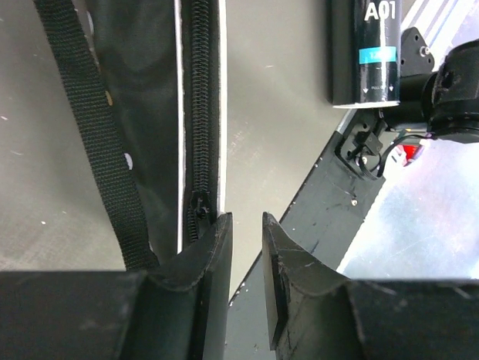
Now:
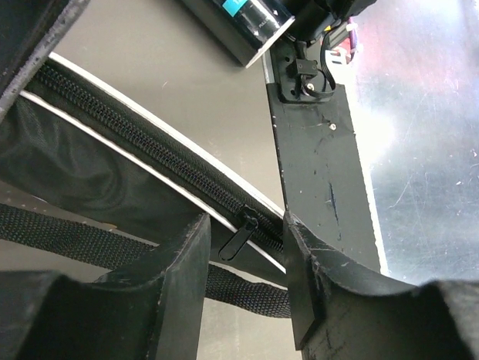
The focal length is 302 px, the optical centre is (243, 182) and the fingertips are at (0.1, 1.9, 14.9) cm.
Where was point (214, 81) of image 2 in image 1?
[303, 96]
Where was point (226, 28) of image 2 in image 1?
[346, 68]
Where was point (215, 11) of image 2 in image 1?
[349, 49]
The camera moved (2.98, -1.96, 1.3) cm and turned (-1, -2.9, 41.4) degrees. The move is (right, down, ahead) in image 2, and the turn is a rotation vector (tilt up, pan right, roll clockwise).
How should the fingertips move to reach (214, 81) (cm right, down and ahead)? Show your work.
In image 1: (303, 96)
Lens distortion: small
Without the rotation = (303, 96) rotated by (1, 2.9, -41.4) degrees = (243, 66)
Disparity in x = 243 − 214 = 29 px
Pixels from centre = 243 − 243 = 0 px
Depth = (focal length × move right − pixels from centre × move ahead) ÷ disparity = (302 × 2.98 − 0 × 1.3) ÷ 29 = (899.96 − 0) ÷ 29 = 899.96 ÷ 29 = 31.0 cm
Right of the camera = (x − centre x) × depth ÷ focal length = (214 − 243) × 31.0 ÷ 302 = -3.0 cm
Down from the camera = (y − centre y) × depth ÷ focal length = (81 − 182) × 31.0 ÷ 302 = -10.4 cm
From the fingertips = (right, down, depth) − fingertips = (-3.0, -10.4, 31.0) − (0.1, 1.9, 14.9) = (-3.1, -12.3, 16.1) cm
Between the fingers? no
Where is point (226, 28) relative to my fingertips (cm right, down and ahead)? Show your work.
In image 1: (346, 68)
Lens distortion: small
Without the rotation = (346, 68) rotated by (1, 2.9, -41.4) degrees = (257, 15)
Disparity in x = 257 − 226 = 31 px
Pixels from centre = 257 − 243 = 14 px
Depth = (focal length × move right − pixels from centre × move ahead) ÷ disparity = (302 × 2.98 − 14 × 1.3) ÷ 31 = (899.96 − 18.2) ÷ 31 = 881.76 ÷ 31 = 28.4 cm
Right of the camera = (x − centre x) × depth ÷ focal length = (226 − 243) × 28.4 ÷ 302 = -1.6 cm
Down from the camera = (y − centre y) × depth ÷ focal length = (28 − 182) × 28.4 ÷ 302 = -14.5 cm
From the fingertips = (right, down, depth) − fingertips = (-1.6, -14.5, 28.4) − (0.1, 1.9, 14.9) = (-1.7, -16.4, 13.5) cm
Between the fingers? no
